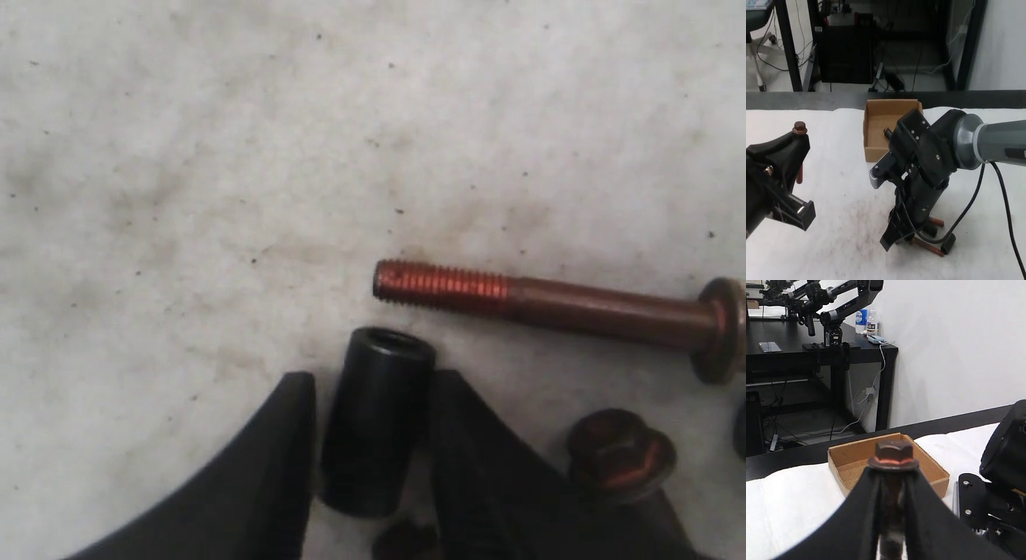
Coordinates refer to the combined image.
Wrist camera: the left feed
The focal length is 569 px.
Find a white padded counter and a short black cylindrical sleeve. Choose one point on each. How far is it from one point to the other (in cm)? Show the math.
White padded counter: at (175, 175), depth ≈ 12.4 cm
Short black cylindrical sleeve: at (376, 420), depth ≈ 11.0 cm
Offset in the image plane ≈ 6.5 cm
Depth offset = 12.4 − 11.0 = 1.4 cm
Total distance = √(offset in the image plane² + depth offset²) = √(6.5² + 1.4²) = 6.6 cm
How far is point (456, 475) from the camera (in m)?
0.094
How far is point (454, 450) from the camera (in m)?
0.096
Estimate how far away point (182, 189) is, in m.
0.124
